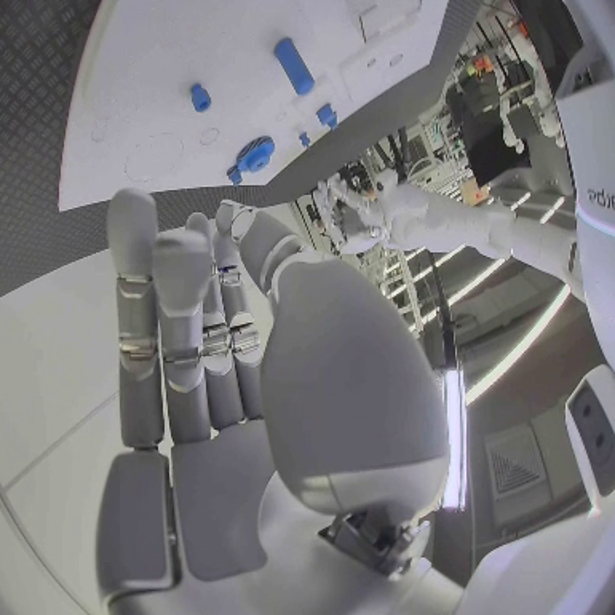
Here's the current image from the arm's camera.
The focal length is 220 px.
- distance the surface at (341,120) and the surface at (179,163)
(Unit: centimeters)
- 27.9 cm
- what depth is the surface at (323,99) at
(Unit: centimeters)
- 23.6 cm
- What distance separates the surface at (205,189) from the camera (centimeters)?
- 30.0 cm
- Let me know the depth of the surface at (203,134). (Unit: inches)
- 7.1 in
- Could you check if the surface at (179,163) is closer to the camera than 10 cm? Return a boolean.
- False
